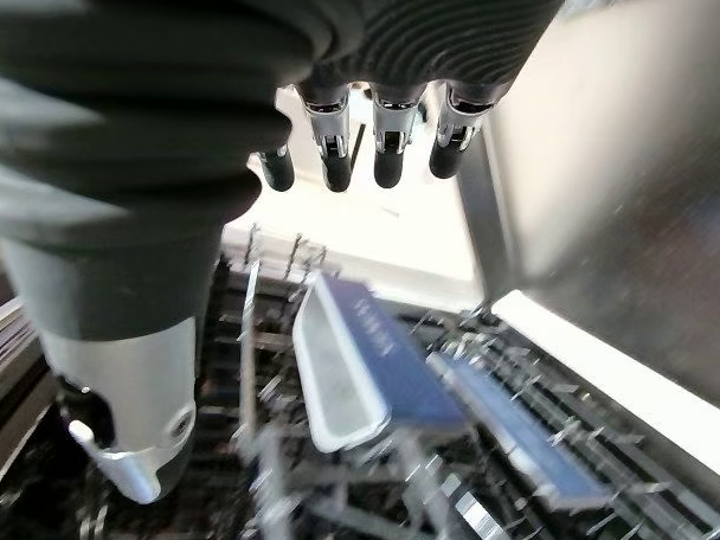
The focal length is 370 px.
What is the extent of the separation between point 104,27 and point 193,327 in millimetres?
47

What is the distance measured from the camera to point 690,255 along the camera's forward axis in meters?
0.45

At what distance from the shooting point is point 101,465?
7.6 cm

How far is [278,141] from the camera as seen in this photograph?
6.1 cm

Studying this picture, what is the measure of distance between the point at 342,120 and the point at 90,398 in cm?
12.1

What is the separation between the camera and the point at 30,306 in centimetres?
5.6

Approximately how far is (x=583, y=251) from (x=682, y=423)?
27.5 centimetres

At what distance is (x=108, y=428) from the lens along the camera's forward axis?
69 mm

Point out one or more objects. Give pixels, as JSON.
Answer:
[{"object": "blue-topped white tray", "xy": [359, 371]}]

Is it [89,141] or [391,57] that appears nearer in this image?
[89,141]

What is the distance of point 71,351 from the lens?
0.196 ft

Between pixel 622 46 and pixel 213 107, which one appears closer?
pixel 213 107

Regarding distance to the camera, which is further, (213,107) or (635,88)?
(635,88)

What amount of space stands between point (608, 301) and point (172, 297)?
64.5 centimetres

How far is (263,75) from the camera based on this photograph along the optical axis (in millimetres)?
51

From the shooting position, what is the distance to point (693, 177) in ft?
1.44

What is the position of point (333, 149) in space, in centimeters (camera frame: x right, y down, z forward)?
(-1.2, -5.2, 16.5)

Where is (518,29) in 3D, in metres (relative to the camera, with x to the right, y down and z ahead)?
(0.029, -0.045, 0.074)
